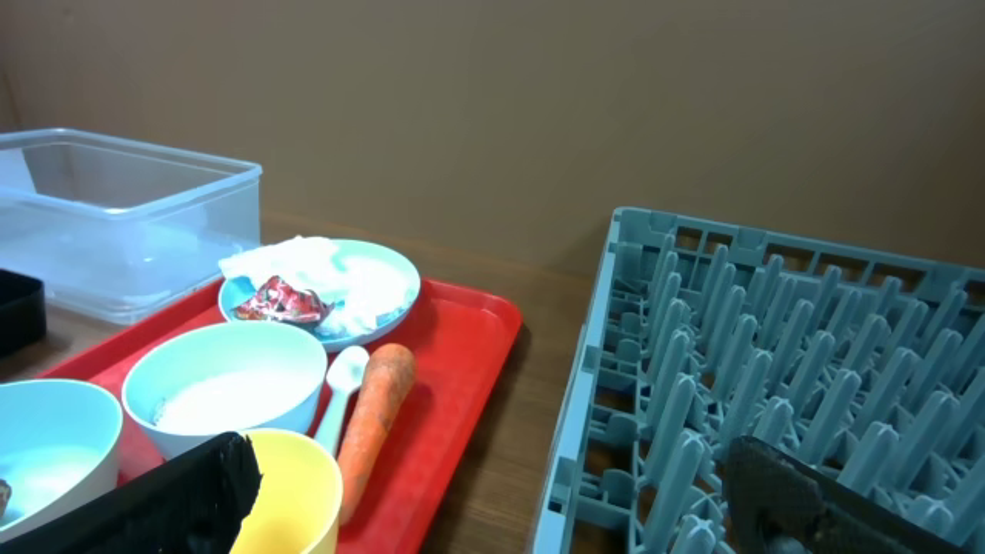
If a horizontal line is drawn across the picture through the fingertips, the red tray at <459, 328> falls above it.
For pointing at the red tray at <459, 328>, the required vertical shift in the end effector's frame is down.
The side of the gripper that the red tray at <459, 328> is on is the left.
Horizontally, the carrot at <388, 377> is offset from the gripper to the left.
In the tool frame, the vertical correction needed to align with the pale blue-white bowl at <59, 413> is 12.6 cm down.
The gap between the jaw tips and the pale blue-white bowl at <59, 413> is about 32.8 cm.
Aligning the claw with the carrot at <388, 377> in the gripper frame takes 7.1 cm left and 13.9 cm down.
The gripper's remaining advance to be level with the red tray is 34.7 cm.
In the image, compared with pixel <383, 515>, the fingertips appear higher.
